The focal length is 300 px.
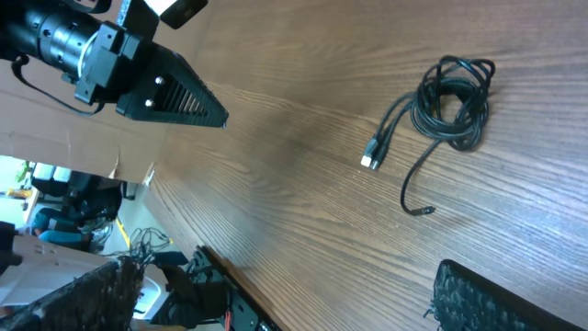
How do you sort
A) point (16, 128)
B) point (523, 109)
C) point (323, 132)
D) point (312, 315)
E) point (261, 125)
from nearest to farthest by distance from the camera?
point (523, 109), point (312, 315), point (323, 132), point (261, 125), point (16, 128)

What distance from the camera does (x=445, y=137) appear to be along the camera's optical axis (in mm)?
363

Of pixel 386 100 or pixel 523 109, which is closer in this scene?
pixel 523 109

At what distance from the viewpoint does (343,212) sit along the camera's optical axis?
455 millimetres

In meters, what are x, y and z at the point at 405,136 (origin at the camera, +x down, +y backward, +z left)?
(-0.039, -0.416, -0.160)

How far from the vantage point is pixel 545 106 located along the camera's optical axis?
1.046 ft

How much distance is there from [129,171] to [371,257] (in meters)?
0.804

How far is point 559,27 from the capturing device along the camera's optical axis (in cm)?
32.8

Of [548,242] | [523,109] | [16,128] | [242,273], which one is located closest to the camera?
[548,242]

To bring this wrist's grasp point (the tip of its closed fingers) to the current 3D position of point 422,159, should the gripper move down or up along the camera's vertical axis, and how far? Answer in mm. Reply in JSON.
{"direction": "up", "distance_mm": 41}

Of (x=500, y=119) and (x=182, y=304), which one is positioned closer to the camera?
(x=500, y=119)

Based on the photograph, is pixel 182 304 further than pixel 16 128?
No

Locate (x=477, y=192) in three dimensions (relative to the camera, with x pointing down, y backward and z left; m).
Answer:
(0.033, -0.343, -0.215)

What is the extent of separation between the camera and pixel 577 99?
0.994ft

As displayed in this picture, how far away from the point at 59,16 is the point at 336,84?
39.1cm

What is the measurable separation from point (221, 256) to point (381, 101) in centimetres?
44.0

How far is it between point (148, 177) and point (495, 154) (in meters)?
0.933

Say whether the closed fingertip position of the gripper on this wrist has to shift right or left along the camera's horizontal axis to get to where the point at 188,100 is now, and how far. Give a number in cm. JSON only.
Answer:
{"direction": "left", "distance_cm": 9.1}

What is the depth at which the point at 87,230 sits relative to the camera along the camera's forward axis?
3030mm

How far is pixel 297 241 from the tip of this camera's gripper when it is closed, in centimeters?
41.8

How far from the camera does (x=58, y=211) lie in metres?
2.975

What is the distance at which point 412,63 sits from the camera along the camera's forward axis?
435 millimetres

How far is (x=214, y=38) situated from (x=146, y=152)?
0.410 m

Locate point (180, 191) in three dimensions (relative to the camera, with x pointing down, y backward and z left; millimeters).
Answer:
(75, -810, 302)

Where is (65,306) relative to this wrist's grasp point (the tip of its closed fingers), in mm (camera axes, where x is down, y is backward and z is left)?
(-4, 31, 49)

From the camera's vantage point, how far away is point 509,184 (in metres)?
0.324

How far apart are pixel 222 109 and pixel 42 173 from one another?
131.8cm
